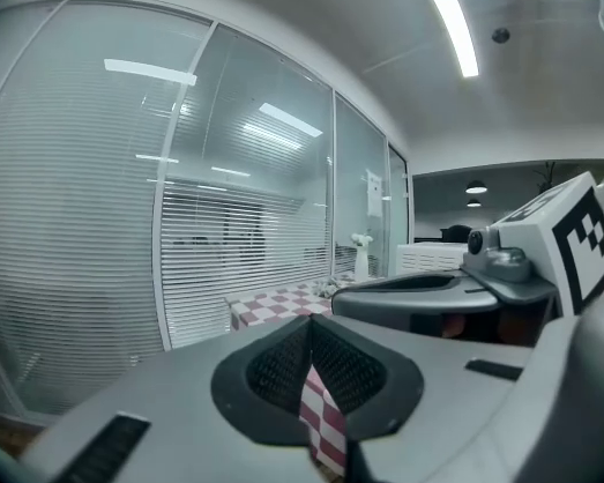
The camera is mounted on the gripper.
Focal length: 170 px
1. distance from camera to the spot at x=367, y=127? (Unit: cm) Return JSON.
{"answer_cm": 159}
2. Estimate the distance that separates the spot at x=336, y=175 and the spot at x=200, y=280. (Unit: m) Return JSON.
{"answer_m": 1.13}
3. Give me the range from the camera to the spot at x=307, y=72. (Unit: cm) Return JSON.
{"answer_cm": 102}
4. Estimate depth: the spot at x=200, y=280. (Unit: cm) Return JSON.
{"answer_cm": 72}
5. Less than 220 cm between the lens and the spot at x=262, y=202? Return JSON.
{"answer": true}
